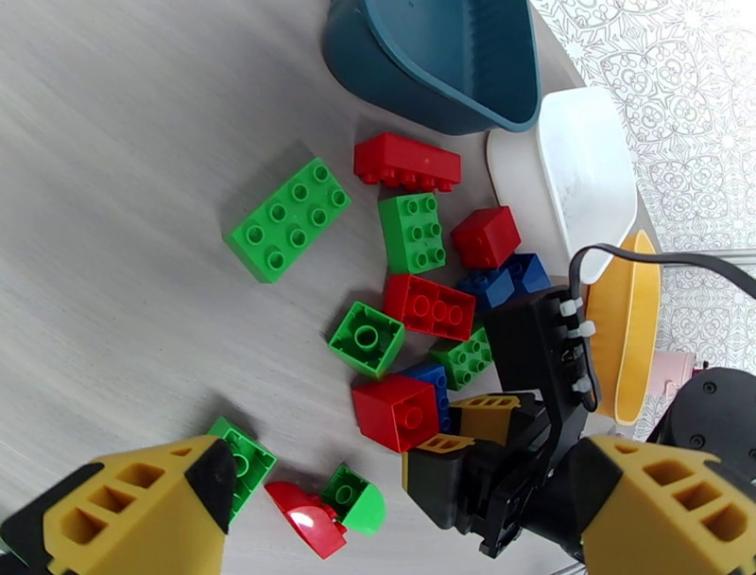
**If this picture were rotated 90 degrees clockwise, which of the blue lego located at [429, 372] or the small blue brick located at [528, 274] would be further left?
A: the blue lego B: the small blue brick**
A

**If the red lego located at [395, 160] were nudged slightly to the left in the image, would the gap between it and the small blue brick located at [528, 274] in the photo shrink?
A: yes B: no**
B

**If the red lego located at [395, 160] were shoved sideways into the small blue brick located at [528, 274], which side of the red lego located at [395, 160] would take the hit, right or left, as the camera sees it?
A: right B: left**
A

